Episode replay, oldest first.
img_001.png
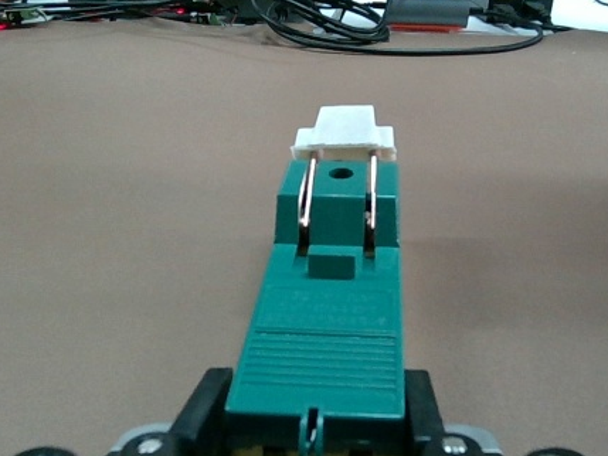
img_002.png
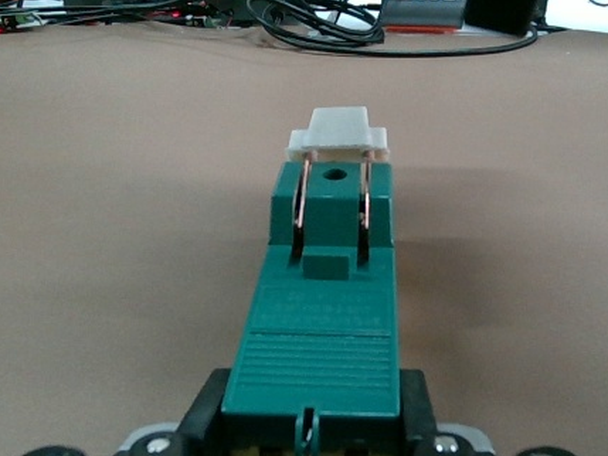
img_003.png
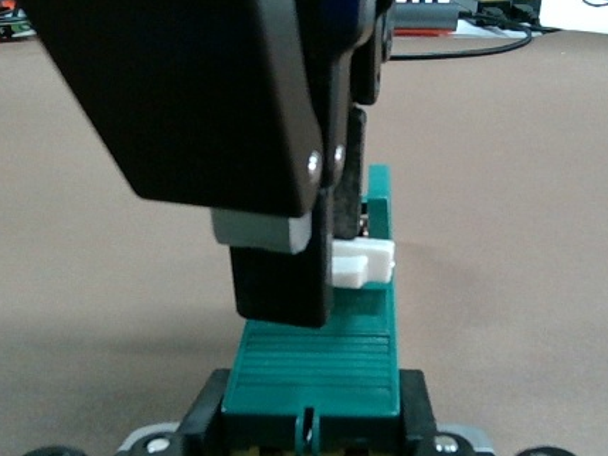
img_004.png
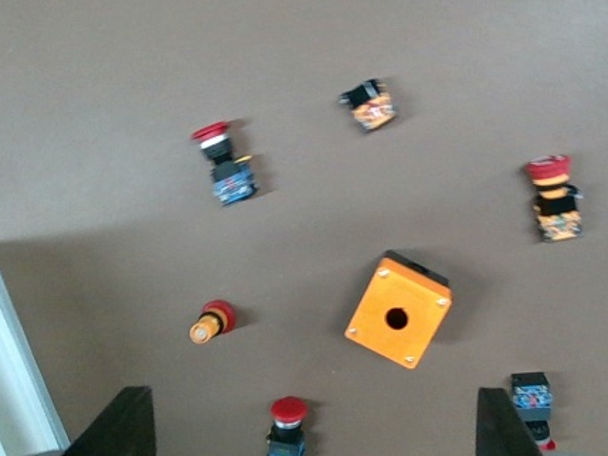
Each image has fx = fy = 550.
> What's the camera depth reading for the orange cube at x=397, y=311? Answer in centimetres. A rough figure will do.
Approximately 50cm.
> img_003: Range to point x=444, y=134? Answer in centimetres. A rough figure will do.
Somewhere near 34cm.
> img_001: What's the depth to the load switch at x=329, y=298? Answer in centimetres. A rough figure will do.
16cm from the camera.
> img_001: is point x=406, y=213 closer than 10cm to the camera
No.
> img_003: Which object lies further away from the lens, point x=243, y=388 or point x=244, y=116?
Point x=243, y=388, it's more distant.
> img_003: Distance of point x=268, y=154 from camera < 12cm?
Yes.
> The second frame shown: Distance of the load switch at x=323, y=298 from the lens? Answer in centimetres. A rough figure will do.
16cm, roughly.
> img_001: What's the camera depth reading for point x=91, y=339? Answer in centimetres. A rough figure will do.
20cm.
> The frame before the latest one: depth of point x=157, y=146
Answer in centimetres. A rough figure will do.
That's 9cm.
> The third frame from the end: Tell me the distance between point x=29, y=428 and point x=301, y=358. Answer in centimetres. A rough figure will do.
~9cm
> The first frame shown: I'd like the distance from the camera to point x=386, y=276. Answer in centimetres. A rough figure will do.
That's 17cm.
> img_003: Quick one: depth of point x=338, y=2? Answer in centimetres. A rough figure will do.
Close to 9cm.
